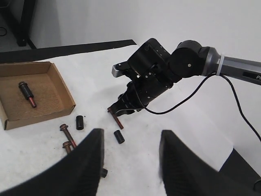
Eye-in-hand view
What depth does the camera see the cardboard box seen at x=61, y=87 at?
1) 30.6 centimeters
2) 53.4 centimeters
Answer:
2)
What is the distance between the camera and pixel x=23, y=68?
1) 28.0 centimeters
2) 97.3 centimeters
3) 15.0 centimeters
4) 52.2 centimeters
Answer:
4)
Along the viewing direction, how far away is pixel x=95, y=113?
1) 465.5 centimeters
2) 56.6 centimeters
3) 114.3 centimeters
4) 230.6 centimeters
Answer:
2)
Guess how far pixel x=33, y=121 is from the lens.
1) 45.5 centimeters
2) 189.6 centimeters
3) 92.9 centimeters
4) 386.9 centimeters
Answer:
1)
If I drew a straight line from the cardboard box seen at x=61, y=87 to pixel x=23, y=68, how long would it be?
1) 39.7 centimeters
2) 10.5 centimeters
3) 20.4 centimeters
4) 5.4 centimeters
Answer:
2)
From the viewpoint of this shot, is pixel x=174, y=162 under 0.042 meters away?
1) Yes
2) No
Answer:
2)
